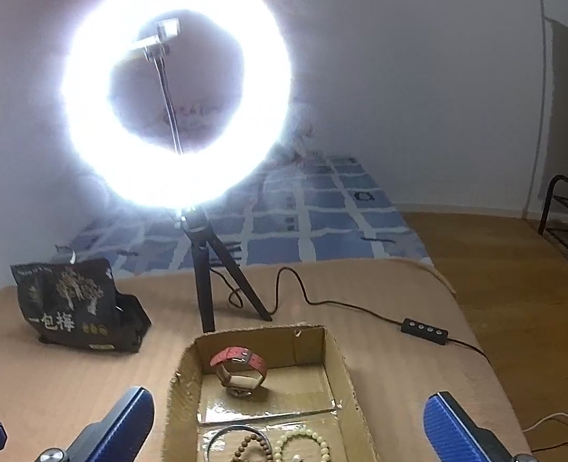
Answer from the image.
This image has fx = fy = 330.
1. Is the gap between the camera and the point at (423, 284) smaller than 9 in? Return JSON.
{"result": false}
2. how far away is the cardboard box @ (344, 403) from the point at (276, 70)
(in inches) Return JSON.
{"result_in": 13}
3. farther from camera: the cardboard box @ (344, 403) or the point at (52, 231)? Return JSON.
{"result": "point at (52, 231)"}
